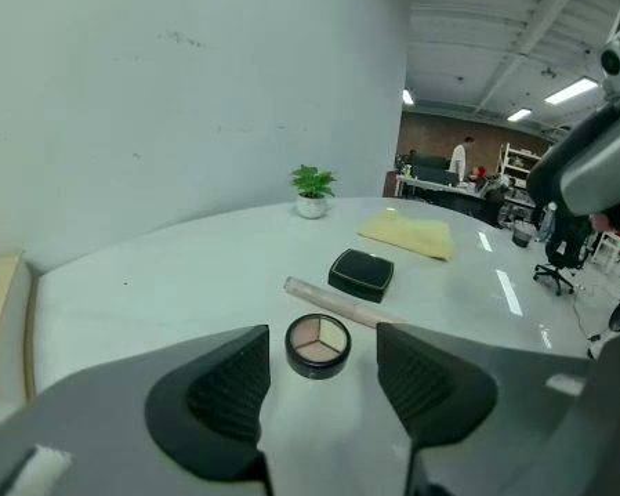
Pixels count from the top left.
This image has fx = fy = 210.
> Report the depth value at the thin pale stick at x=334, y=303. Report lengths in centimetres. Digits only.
19.6
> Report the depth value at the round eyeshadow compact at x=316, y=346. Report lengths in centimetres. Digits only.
14.8
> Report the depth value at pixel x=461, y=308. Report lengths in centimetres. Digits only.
19.9
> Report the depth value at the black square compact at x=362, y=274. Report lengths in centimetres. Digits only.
22.3
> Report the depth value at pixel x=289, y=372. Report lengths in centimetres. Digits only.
14.2
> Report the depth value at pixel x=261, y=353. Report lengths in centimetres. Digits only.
8.8
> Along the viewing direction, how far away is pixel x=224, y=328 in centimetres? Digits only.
17.2
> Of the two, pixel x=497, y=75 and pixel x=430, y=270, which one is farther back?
pixel x=497, y=75
